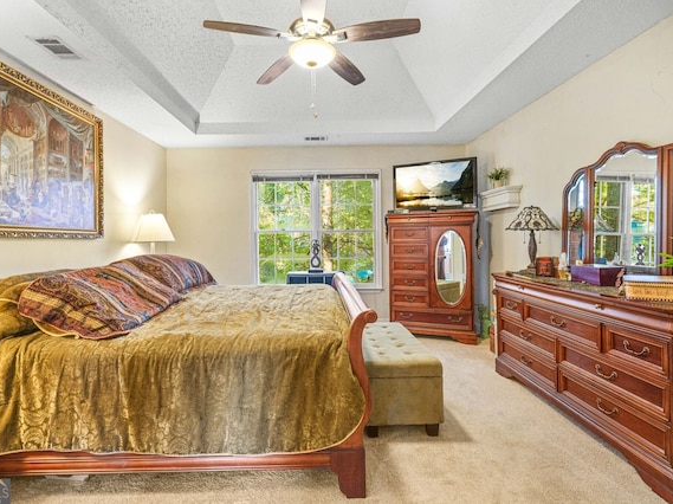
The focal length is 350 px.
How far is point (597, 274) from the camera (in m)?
2.325
